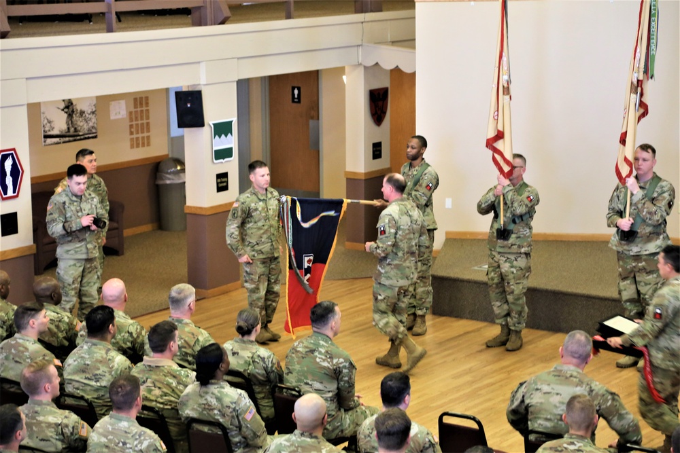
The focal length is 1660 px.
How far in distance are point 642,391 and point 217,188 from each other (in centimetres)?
859

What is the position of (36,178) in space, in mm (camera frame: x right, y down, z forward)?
(-3870, -615, 21148)

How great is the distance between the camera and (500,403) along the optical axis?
13193mm

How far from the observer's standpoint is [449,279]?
669 inches

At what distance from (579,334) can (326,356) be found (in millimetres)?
1675

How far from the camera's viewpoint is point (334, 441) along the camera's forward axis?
10334 mm

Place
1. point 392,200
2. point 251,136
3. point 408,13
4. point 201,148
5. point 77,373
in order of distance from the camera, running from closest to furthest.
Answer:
point 77,373 < point 392,200 < point 201,148 < point 408,13 < point 251,136

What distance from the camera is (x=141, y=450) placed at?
27.5 feet

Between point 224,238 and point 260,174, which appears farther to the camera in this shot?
point 224,238

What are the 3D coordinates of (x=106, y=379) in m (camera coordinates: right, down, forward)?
(-1.42, 0.93, 10.07)

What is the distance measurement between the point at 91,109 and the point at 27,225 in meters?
7.12

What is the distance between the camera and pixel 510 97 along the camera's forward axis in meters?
15.8

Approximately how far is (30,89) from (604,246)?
6735mm

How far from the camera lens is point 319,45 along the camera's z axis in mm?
20329

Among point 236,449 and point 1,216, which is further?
point 1,216

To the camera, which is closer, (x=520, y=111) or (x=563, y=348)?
(x=563, y=348)

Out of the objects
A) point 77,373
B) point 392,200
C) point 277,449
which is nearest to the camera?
point 277,449

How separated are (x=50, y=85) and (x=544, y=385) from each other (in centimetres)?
754

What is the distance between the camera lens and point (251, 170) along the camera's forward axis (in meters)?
15.3

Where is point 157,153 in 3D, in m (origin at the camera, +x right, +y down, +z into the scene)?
(-2.67, -1.06, 24.27)

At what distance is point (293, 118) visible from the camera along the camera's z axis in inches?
1055

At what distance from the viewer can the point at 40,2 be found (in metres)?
19.3

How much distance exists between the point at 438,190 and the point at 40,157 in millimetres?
5443
